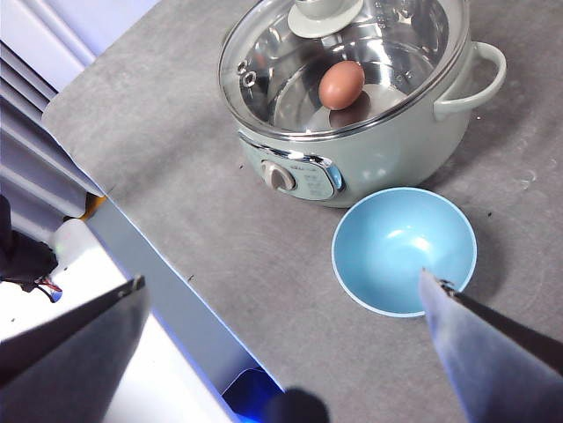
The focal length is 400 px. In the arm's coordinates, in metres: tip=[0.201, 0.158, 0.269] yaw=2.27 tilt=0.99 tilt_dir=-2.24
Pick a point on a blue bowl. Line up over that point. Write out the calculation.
Blue bowl: pixel (401, 231)
Where the gripper would land: (372, 402)
Offset right in the image ~ 0.048 m
Offset up in the image ~ 0.148 m
Image right, in the arm's axes = (cos(yaw), sin(yaw)) = (cos(2.27), sin(2.27)) = (-0.644, 0.765)
Image up, in the arm's axes = (-sin(yaw), cos(yaw)) = (-0.765, -0.644)
Move = offset right * image right + offset up * image up = 0.048 * (-0.644, 0.765) + 0.148 * (-0.765, -0.644) = (-0.144, -0.059) m
Goal = tip + move = (0.201, 0.158) + (-0.144, -0.059) = (0.057, 0.099) m
Distance to move = sqrt((-0.144)**2 + (-0.059)**2) = 0.156 m
Lined up before the move (within 0.02 m)? 0.156 >= 0.02, so no
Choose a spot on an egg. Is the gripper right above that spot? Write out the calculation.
Egg: pixel (340, 85)
Where the gripper would land: (372, 402)
Offset right in the image ~ 0.010 m (as if seen from straight overhead; perspective puts the point's pixel left of the landing spot)
Offset up in the image ~ 0.284 m
Image right, in the arm's axes = (cos(yaw), sin(yaw)) = (cos(2.27), sin(2.27)) = (-0.644, 0.765)
Image up, in the arm's axes = (-sin(yaw), cos(yaw)) = (-0.765, -0.644)
Move = offset right * image right + offset up * image up = 0.010 * (-0.644, 0.765) + 0.284 * (-0.765, -0.644) = (-0.224, -0.175) m
Goal = tip + move = (0.201, 0.158) + (-0.224, -0.175) = (-0.023, -0.017) m
Distance to move = sqrt((-0.224)**2 + (-0.175)**2) = 0.284 m
Lined up (within 0.02 m)? 0.284 >= 0.02, so no
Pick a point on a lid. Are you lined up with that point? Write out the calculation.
Lid: pixel (405, 43)
Where the gripper would land: (372, 402)
Offset right in the image ~ 0.084 m
Offset up in the image ~ 0.337 m
Image right, in the arm's axes = (cos(yaw), sin(yaw)) = (cos(2.27), sin(2.27)) = (-0.644, 0.765)
Image up, in the arm's axes = (-sin(yaw), cos(yaw)) = (-0.765, -0.644)
Move = offset right * image right + offset up * image up = 0.084 * (-0.644, 0.765) + 0.337 * (-0.765, -0.644) = (-0.312, -0.153) m
Goal = tip + move = (0.201, 0.158) + (-0.312, -0.153) = (-0.111, 0.005) m
Distance to move = sqrt((-0.312)**2 + (-0.153)**2) = 0.347 m
Lined up (within 0.02 m)? 0.347 >= 0.02, so no
